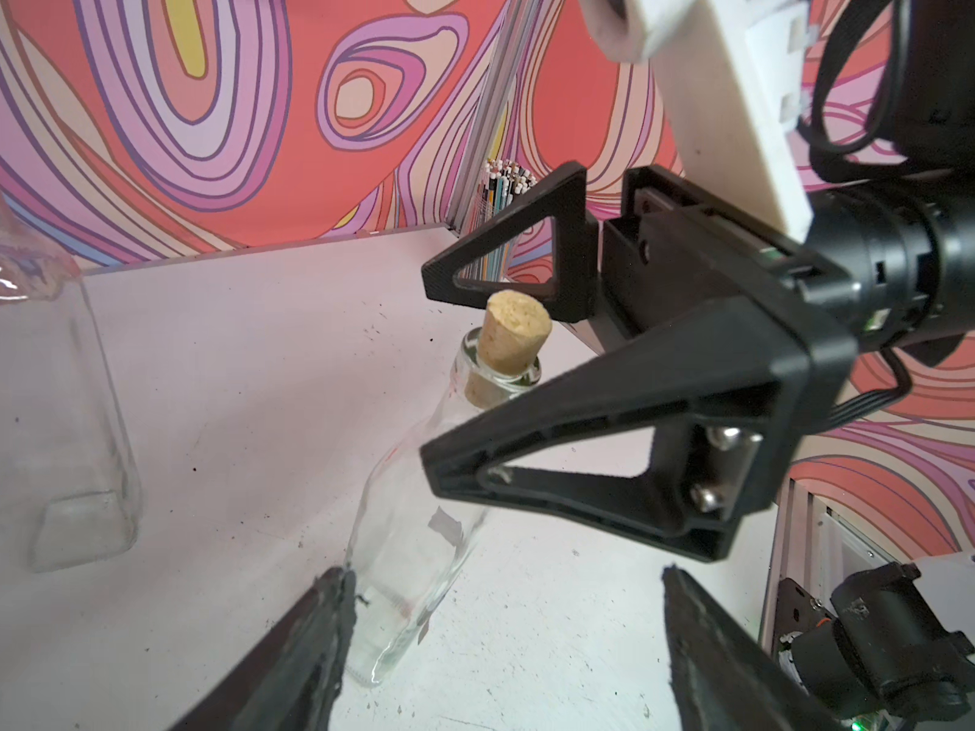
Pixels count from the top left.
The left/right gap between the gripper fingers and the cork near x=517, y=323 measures 0.5 cm right.
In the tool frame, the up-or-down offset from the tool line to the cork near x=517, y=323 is 3.9 cm up.
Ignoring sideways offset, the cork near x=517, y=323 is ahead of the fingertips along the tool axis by 5.8 cm.
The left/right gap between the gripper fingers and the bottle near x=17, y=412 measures 21.3 cm left.
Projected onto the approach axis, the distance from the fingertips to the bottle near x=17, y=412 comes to 8.8 cm.
